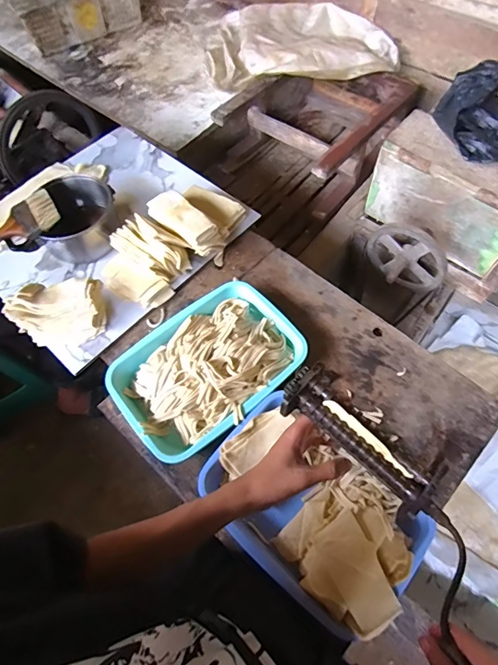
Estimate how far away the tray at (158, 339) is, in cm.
70.5
